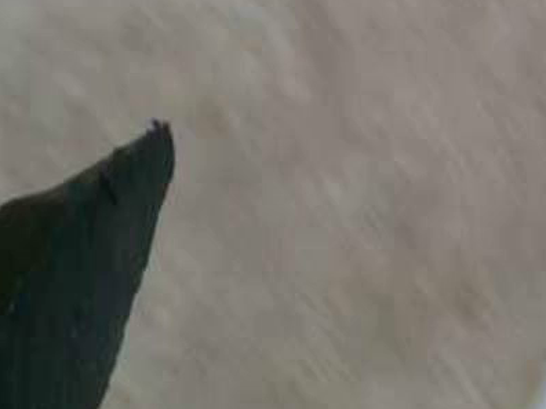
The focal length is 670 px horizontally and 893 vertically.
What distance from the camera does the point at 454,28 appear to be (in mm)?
396

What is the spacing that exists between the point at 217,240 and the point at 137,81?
9.9 cm

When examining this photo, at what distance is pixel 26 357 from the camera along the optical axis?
0.089m

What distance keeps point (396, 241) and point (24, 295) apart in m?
0.300

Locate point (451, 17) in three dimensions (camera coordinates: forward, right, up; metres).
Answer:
(0.398, 0.110, 0.086)

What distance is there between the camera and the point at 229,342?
1.244ft

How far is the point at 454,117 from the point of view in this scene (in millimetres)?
381

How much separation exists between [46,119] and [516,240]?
292 mm

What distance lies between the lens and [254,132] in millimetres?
410

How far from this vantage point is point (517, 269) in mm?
349

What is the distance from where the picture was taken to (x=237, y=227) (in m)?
0.397

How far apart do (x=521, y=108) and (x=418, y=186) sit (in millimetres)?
70

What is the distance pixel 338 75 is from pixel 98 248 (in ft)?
1.031

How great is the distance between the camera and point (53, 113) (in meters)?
0.448

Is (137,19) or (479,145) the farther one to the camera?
(137,19)

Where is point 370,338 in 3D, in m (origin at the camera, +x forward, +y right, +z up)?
(0.362, 0.053, -0.054)

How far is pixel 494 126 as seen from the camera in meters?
0.373

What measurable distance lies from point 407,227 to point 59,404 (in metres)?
0.295

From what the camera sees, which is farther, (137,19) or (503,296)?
(137,19)

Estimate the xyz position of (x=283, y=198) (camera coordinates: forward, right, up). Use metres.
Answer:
(0.395, 0.008, 0.002)

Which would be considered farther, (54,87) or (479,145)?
(54,87)
